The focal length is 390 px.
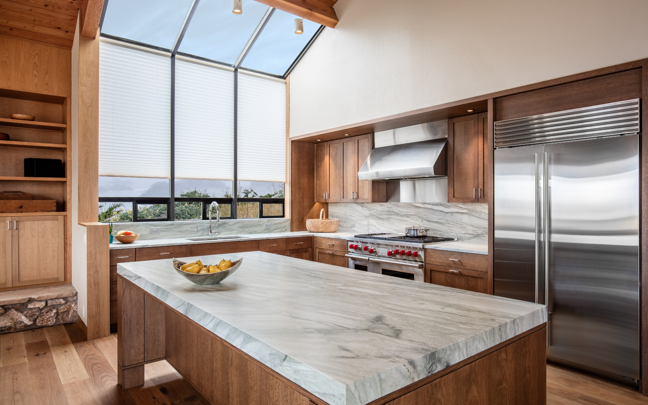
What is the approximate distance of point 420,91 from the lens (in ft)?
13.4

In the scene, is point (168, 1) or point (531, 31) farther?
point (168, 1)

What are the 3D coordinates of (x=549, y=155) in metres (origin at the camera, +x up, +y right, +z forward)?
(0.38, 1.79, 3.06)

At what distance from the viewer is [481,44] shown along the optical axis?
349 centimetres

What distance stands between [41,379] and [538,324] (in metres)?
3.30

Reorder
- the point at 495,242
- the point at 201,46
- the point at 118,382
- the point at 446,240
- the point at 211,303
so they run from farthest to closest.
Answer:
the point at 201,46
the point at 446,240
the point at 495,242
the point at 118,382
the point at 211,303

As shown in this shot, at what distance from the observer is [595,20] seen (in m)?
2.77

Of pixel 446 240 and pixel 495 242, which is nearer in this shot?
pixel 495 242

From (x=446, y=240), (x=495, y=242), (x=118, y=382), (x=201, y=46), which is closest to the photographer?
(x=118, y=382)

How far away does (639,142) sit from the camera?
2.61m

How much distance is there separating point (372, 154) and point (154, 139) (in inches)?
109

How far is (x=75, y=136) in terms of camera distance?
4.11m

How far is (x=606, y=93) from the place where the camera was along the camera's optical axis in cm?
277

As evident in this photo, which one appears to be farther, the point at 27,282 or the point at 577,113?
the point at 27,282

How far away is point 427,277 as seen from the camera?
3922 millimetres

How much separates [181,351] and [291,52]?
4.62 meters

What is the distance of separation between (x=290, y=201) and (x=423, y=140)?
222 centimetres

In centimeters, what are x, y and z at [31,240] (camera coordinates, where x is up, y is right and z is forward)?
(-42, -327, 431)

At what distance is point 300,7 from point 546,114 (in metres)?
3.06

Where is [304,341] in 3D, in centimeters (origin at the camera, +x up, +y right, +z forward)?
(-41, -6, 115)

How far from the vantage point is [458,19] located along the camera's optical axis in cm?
367

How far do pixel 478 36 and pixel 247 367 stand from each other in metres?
3.37

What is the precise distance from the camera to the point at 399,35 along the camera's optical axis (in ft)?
14.2
